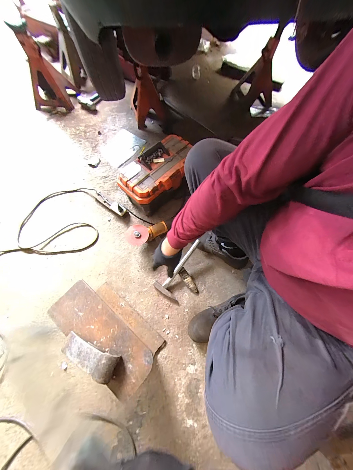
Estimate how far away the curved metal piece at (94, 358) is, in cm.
40.9
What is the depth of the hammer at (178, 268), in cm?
73.6
